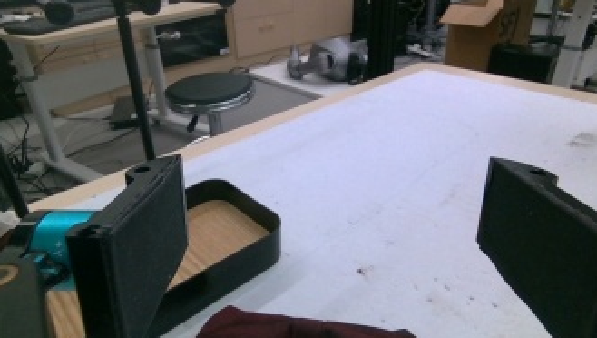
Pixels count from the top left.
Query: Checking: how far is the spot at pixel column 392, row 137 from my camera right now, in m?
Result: It's about 0.480 m away.
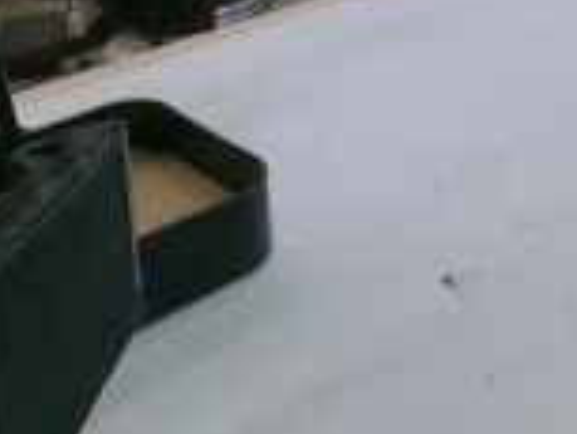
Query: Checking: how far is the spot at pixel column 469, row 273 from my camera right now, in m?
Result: It's about 0.260 m away.
